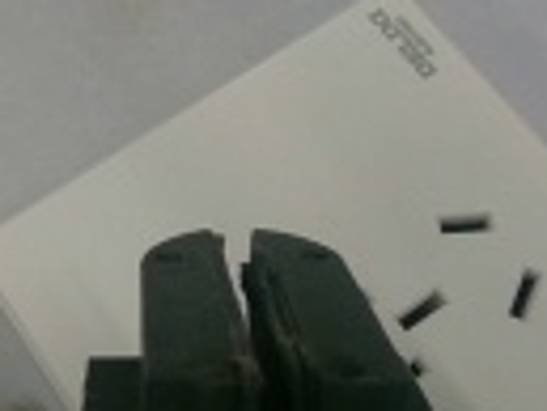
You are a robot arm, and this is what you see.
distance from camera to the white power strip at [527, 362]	139 millimeters.
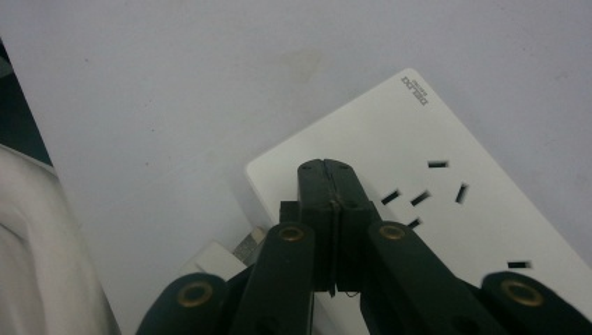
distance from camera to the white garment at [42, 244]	169 millimeters.
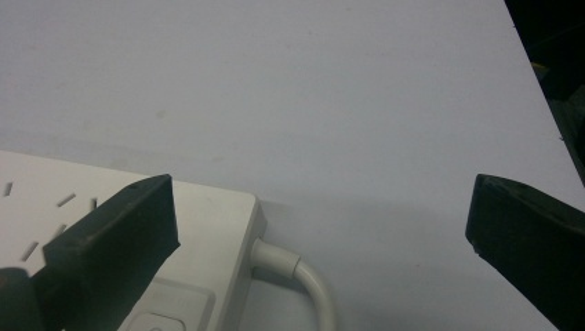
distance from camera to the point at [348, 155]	177 millimeters.
